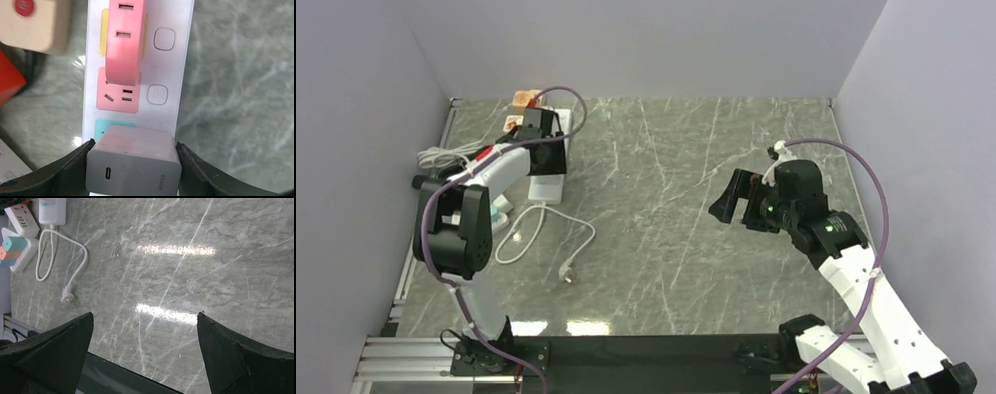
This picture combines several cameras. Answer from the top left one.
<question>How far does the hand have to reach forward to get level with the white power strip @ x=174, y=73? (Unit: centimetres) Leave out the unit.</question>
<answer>5.0</answer>
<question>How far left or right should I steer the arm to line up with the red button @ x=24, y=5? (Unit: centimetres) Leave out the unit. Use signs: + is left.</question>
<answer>8.4</answer>
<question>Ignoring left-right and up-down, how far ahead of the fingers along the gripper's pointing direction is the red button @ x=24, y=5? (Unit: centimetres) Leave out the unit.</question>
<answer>8.1</answer>
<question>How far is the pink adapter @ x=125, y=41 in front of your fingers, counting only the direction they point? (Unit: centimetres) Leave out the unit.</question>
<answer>3.0</answer>
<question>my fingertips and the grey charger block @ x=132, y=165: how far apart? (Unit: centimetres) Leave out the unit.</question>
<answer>3.6</answer>
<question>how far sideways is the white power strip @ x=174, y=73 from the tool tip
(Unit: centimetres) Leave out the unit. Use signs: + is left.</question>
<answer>-2.9</answer>
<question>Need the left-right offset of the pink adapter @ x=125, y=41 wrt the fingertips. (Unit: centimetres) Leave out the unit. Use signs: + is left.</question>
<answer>0.5</answer>
